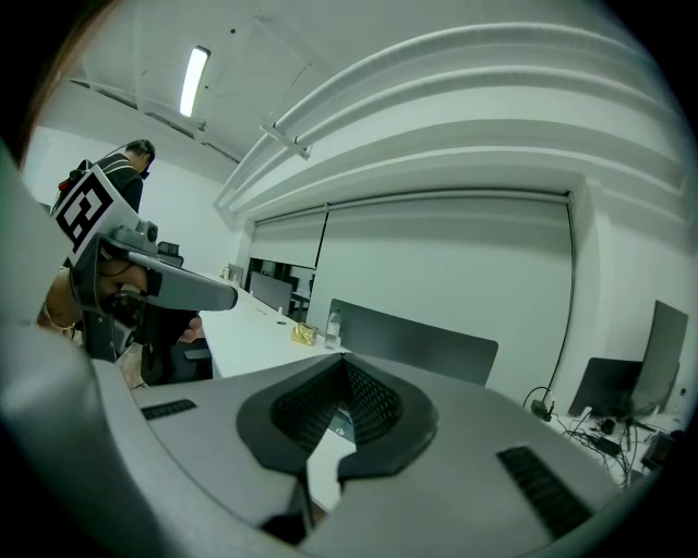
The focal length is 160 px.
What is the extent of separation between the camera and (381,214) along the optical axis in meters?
1.164

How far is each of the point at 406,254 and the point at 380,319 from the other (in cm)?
47.8

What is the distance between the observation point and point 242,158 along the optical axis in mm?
2712

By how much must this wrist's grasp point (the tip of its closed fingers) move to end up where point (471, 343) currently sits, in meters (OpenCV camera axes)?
(0.473, 0.204, 0.401)

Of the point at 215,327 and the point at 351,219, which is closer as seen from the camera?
the point at 215,327

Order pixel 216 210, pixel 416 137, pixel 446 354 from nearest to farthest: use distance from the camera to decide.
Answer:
pixel 446 354 < pixel 416 137 < pixel 216 210

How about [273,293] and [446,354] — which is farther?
[273,293]

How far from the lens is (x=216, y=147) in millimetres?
2255

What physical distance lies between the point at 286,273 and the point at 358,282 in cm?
133.5

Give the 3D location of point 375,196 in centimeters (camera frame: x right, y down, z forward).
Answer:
(21.6, -61.3, 119.2)

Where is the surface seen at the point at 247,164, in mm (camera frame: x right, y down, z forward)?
(-995, -1105, 1289)

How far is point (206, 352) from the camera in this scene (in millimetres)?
596

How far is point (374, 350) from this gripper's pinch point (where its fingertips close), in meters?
0.731

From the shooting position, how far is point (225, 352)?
1.710ft

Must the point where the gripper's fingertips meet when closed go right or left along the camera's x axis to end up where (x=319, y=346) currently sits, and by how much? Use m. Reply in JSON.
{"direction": "left", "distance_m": 0.149}

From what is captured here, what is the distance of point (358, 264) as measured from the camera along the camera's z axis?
1.222m

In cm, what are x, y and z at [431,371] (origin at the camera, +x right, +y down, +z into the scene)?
(34.5, 39.5, 58.1)

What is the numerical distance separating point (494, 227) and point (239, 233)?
3258 millimetres

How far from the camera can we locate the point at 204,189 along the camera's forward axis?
229.3 centimetres

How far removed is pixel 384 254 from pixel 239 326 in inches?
39.45

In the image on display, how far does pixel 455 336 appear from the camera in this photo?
549 mm

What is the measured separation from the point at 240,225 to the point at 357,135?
251.6cm

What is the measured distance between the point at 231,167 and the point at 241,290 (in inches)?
111.53

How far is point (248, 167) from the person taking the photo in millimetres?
1345

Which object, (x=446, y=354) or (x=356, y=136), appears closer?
(x=446, y=354)

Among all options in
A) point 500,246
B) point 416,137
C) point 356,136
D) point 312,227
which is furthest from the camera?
point 312,227

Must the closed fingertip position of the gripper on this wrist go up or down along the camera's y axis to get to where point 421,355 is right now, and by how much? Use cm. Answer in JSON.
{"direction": "down", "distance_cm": 28.5}
